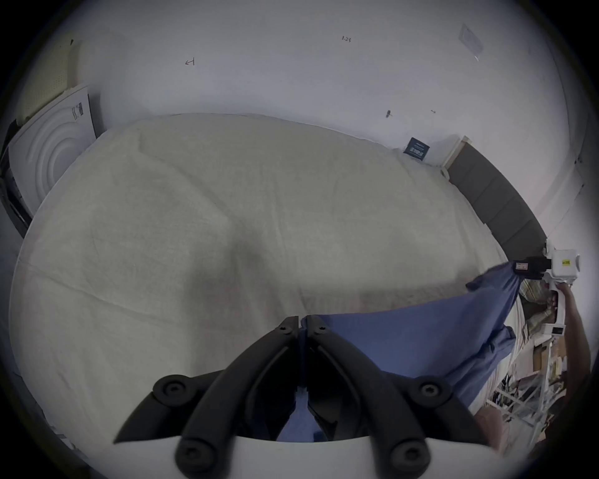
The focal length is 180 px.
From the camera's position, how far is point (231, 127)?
0.488 metres

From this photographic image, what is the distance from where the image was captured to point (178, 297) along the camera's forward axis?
18.0 cm

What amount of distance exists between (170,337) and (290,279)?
174 millimetres

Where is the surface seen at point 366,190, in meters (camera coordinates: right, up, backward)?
(0.172, 0.129, -0.426)

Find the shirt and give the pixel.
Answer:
[406, 336]

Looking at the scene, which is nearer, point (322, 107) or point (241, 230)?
point (241, 230)

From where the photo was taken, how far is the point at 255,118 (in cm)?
58.1

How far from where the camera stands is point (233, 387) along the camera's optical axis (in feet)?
0.150

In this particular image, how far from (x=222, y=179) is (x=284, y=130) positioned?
1.197 feet

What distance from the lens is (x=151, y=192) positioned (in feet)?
0.832

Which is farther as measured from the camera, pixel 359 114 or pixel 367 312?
pixel 359 114

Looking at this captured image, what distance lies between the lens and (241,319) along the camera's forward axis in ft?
0.620

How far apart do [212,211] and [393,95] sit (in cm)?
96.9

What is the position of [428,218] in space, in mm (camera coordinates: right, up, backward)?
(386, 65, -442)

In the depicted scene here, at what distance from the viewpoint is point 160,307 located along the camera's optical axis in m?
0.165

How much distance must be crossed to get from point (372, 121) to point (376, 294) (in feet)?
2.899

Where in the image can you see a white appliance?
(52, 148)

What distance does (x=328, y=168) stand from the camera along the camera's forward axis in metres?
0.440

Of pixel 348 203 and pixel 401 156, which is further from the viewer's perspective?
pixel 401 156
